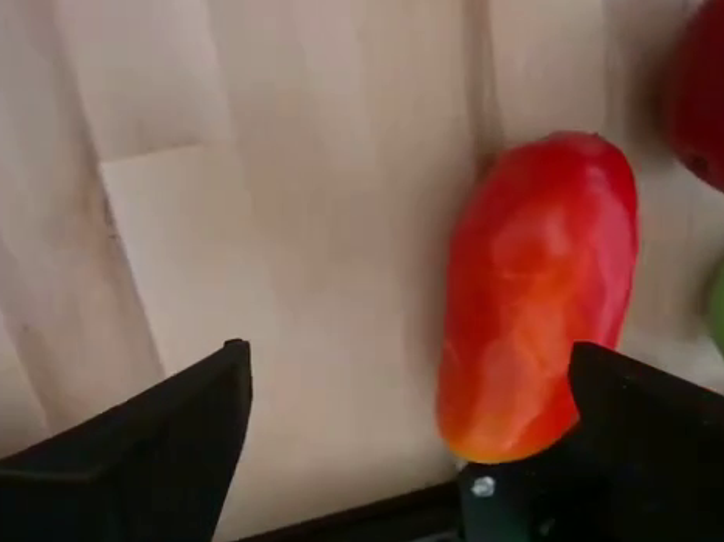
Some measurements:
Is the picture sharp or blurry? Somewhat blurry
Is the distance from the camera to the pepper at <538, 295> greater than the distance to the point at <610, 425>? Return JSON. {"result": true}
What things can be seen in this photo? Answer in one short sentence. A long red and orange item, part of a dark red item, the edge of a green item, and a black gripper over a pale wooden surface.
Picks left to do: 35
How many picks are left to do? 35 picks
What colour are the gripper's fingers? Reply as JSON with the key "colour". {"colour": "black"}
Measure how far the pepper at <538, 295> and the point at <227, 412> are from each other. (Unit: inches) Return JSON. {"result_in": 3.9}
